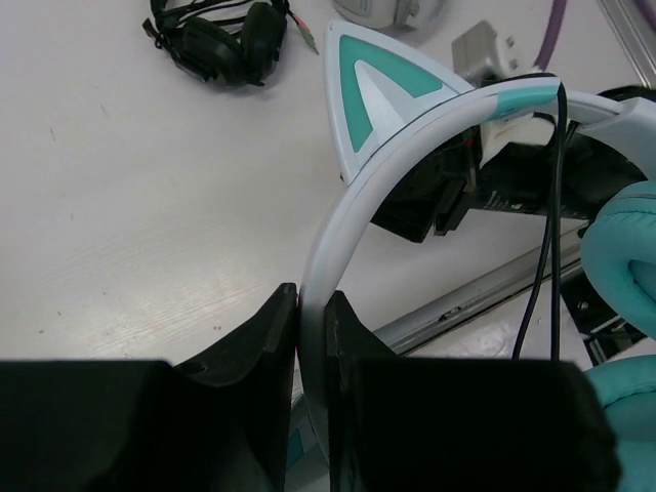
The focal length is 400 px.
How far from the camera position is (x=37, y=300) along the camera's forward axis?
44.1 centimetres

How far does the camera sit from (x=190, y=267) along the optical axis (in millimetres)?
471

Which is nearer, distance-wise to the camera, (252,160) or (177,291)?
(177,291)

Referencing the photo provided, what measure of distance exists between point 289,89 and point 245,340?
0.485 metres

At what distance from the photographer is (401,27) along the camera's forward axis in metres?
0.558

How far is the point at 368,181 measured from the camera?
0.411ft

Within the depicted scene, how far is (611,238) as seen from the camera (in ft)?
0.524

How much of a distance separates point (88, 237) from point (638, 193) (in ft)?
1.636

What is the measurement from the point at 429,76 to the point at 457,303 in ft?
1.396

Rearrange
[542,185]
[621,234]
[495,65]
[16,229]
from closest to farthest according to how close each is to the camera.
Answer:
[621,234]
[495,65]
[542,185]
[16,229]

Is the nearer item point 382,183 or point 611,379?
point 382,183

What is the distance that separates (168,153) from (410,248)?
32.1cm

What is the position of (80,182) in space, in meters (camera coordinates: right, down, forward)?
(-0.289, -0.078, 0.466)

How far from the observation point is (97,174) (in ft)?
1.541

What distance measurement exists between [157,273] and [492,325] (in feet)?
1.359

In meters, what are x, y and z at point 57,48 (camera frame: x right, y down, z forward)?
(-0.328, -0.244, 0.484)

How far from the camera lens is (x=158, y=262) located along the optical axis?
0.466 m

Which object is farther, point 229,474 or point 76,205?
point 76,205

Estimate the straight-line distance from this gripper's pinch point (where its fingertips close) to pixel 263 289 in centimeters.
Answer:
33.9

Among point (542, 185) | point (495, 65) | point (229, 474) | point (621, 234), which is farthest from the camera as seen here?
point (542, 185)

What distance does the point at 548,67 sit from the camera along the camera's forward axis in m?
0.586

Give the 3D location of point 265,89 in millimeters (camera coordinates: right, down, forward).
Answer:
(-80, -206, 516)

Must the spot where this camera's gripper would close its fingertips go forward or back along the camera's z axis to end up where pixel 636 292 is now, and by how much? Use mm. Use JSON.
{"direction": "forward", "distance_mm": 20}

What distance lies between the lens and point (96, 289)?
452mm

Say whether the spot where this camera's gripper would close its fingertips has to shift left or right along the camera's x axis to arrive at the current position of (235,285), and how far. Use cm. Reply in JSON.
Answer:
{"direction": "left", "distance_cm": 10.3}

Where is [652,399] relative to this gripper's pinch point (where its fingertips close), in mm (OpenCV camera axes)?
(131, 41, 4)

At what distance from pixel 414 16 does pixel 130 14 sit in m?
0.356
